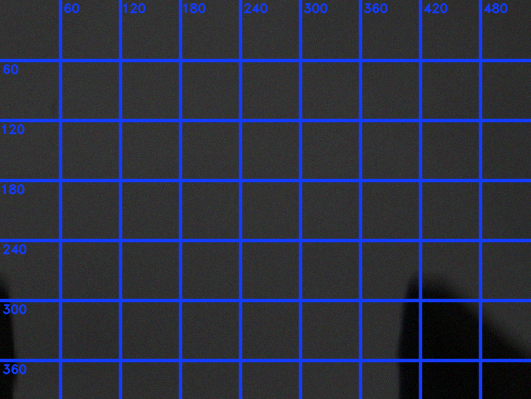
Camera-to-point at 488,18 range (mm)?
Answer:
467 mm.
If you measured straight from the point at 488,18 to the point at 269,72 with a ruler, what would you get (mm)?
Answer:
127 mm.
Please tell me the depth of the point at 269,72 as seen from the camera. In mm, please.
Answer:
447 mm.
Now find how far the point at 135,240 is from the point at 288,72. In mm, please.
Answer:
128 mm.
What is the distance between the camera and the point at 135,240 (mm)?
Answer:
392 mm.
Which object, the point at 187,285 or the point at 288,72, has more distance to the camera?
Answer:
The point at 288,72.
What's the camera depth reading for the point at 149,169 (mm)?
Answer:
414 mm.
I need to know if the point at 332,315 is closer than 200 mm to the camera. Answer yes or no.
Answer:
No.
